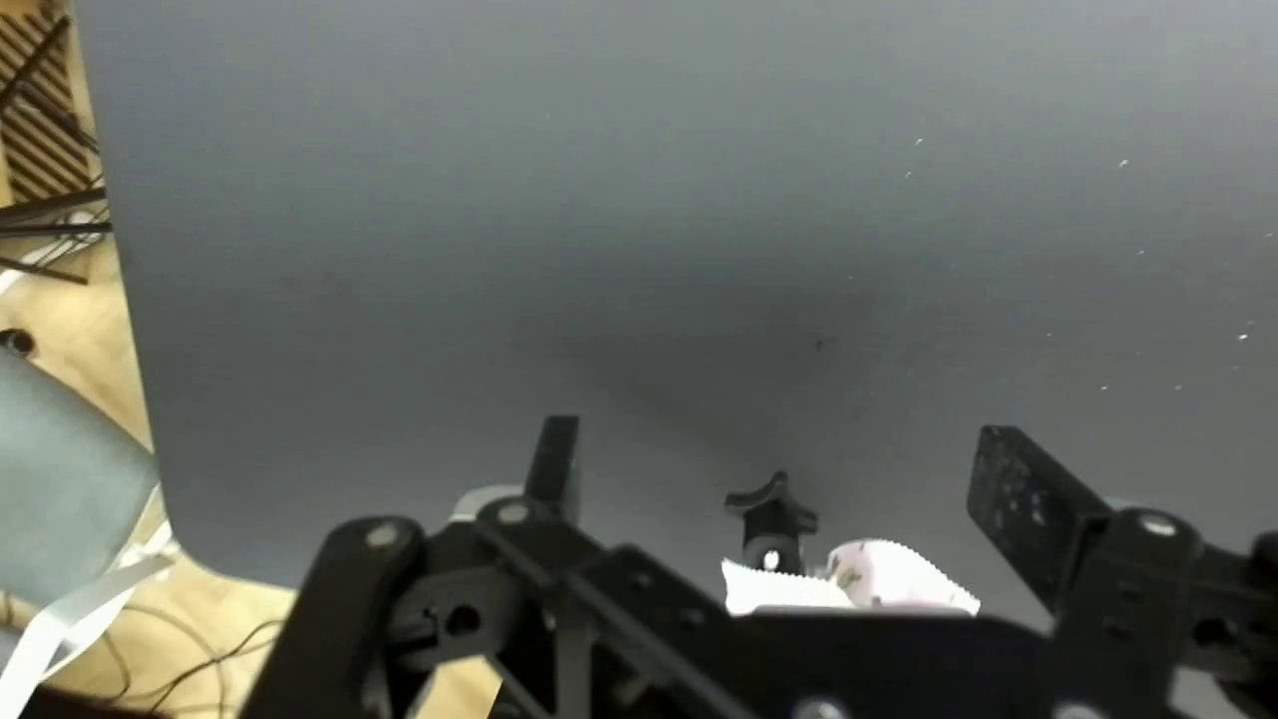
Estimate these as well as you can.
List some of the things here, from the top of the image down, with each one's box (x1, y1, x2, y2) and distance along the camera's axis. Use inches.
black metal rack: [0, 15, 113, 285], 57.0 in
gray chair: [0, 352, 170, 719], 44.5 in
black star knob: [725, 471, 818, 574], 12.7 in
white strap: [0, 556, 172, 719], 40.3 in

